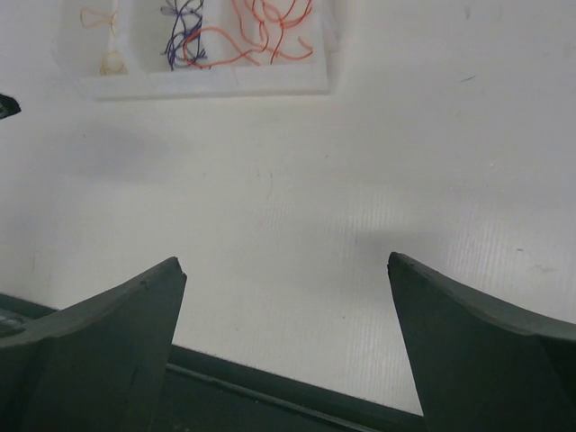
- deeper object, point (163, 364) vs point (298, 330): Point (298, 330).
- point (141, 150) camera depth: 48.9 centimeters.
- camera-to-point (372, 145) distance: 37.8 centimeters.
